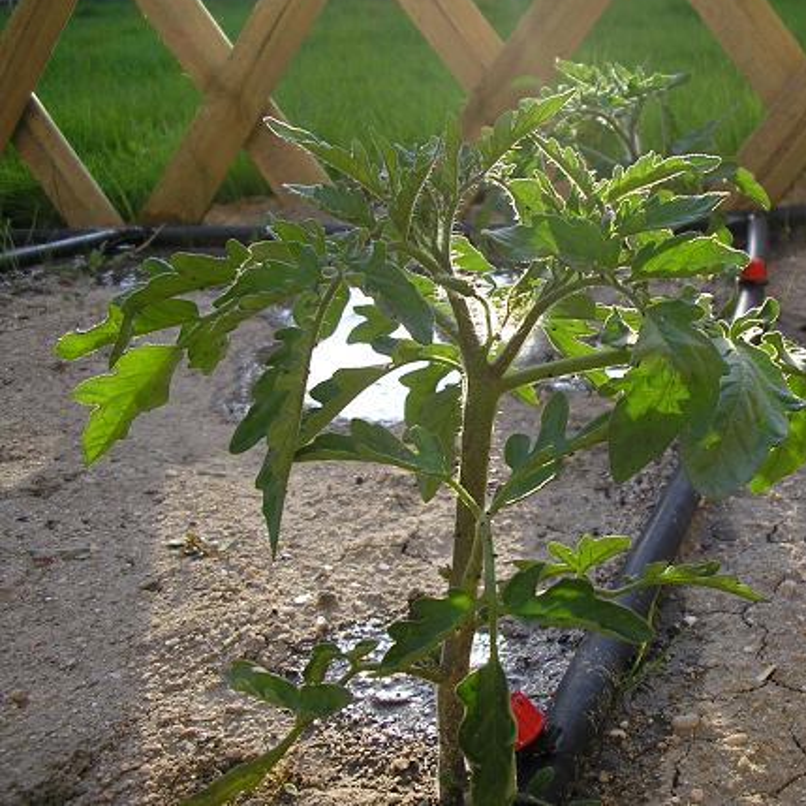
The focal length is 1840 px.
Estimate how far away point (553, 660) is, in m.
0.735
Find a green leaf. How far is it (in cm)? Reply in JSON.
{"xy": [279, 419], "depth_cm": 51.8}
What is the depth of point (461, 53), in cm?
125.0
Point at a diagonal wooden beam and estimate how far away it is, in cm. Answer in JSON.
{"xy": [61, 170], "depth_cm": 133.1}
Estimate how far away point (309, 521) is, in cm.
83.1
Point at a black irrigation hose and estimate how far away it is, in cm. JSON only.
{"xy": [609, 652], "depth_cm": 69.7}
